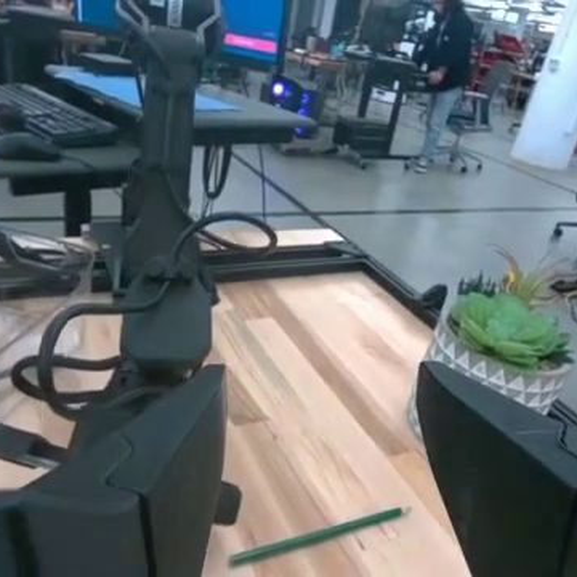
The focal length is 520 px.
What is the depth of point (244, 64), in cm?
106.2
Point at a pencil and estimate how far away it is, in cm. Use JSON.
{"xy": [327, 534], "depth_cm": 43.5}
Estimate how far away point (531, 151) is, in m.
5.443
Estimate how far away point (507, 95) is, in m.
5.738
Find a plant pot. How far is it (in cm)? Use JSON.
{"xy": [523, 385], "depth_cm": 47.6}
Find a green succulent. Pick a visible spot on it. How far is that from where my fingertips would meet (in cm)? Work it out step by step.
Where the fingertips would meet: pixel (325, 378), depth ≈ 10.9 cm
Green succulent: pixel (502, 329), depth ≈ 48.6 cm
Ahead = object depth - fingertip depth = 48.6 - 10.9 = 37.7 cm
Right of the fingertips ≈ 20.3 cm
Down from the fingertips ≈ 1.8 cm
Straight-line distance = sqrt(ahead^2 + right^2 + down^2) = sqrt(37.7^2 + 20.3^2 + 1.8^2) = 42.9 cm
